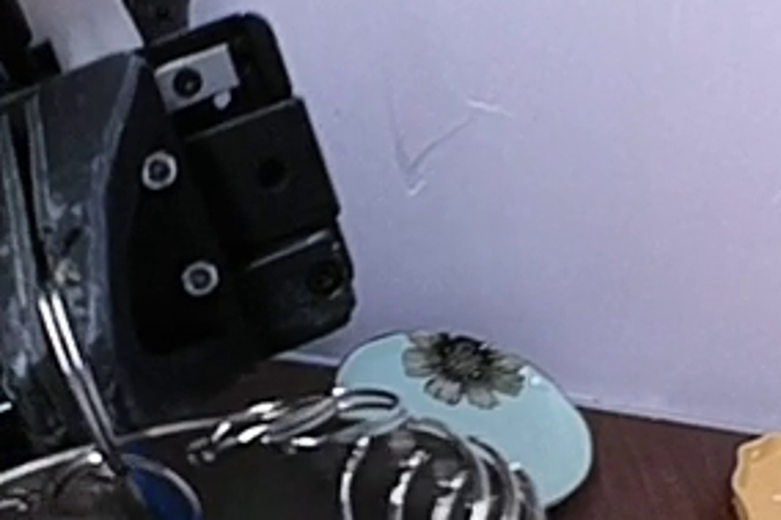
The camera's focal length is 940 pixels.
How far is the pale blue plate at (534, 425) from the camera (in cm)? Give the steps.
Physical span ≈ 19.9 cm
Edges: (370, 339), (593, 466)
Apparent span = √((593 − 370)² + (466 − 339)²) = 257 px
Depth = focal length × physical span ÷ apparent span = 940 × 19.9 ÷ 257 = 72.8 cm
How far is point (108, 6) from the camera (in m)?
0.17
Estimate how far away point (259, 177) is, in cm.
18.3
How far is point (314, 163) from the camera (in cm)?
18.1
